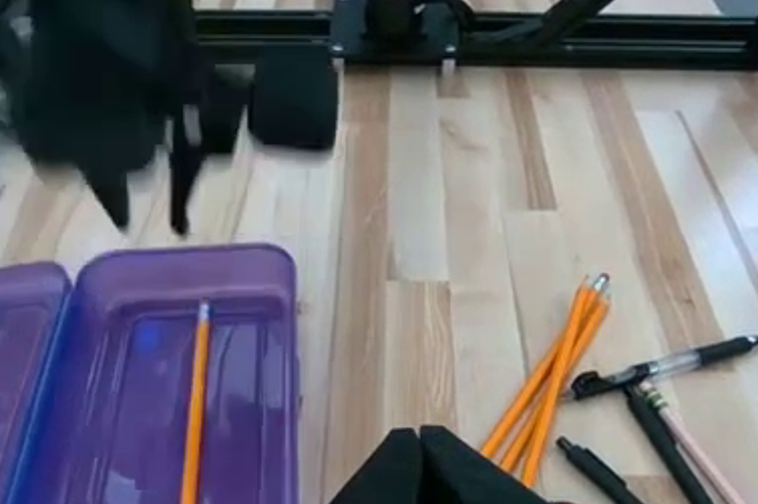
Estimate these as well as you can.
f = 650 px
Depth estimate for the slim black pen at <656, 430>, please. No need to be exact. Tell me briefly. That's 0.37 meters.
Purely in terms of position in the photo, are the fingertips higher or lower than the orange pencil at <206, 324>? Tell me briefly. The fingertips are lower in the photo.
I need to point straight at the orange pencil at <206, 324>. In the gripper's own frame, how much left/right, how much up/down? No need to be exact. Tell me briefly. Shift 0.11 meters left and 0.08 meters down.
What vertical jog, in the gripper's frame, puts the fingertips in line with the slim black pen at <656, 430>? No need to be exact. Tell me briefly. The gripper should go 0.12 meters down.
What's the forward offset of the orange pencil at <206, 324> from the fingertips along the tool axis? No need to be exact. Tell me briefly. Something like 0.31 meters.
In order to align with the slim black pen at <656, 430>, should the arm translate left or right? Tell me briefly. Right, as far as I can tell.
